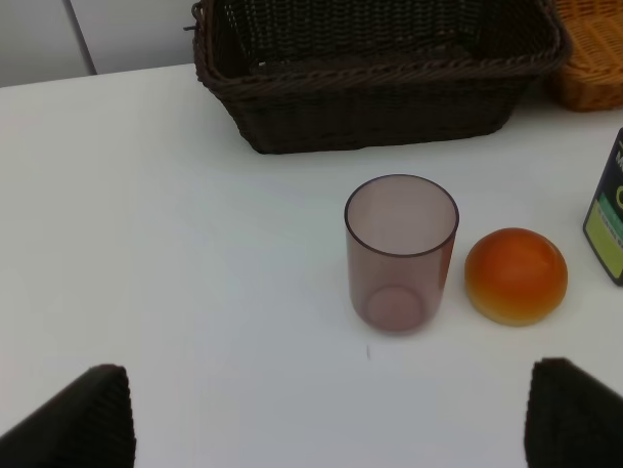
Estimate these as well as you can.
Distance of the surface at (86, 173) from the lens? [inches] Roughly is fine. Write numbers in words.
=> Twenty-two inches.
Distance from camera to the surface at (303, 100): does it exceed 32 inches? Yes or no?
=> No.
Find the depth of the surface at (214, 369). [inches] Roughly is fine. Write numbers in words.
=> Seventeen inches.
So how far away from us is the surface at (550, 135) in this picture? [inches] Roughly is fine. Write numbers in words.
=> Twenty-three inches.
From this vantage point, how far off is the surface at (528, 277)? [inches] Roughly is fine. Write numbers in words.
=> Seventeen inches.
